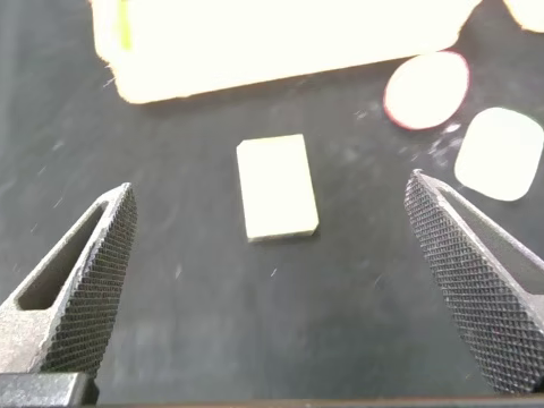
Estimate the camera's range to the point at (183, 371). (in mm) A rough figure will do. 283
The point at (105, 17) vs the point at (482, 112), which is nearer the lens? point at (105, 17)
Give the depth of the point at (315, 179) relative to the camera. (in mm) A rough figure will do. 369
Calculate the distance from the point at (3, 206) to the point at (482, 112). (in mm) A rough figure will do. 496
